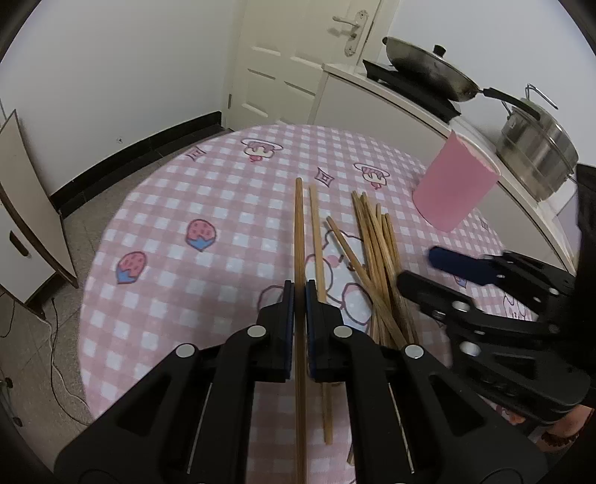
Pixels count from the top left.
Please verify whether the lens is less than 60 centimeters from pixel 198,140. no
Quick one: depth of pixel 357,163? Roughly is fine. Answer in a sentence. The scene depth at pixel 357,163 is 30 centimeters.
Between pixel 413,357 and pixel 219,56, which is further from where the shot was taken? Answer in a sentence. For pixel 219,56 versus pixel 413,357, the deeper object is pixel 219,56.
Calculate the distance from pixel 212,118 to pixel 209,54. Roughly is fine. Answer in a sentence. Going straight from pixel 212,118 to pixel 209,54 covers 52 centimeters.
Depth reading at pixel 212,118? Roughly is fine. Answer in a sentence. Pixel 212,118 sits 150 centimeters from the camera.
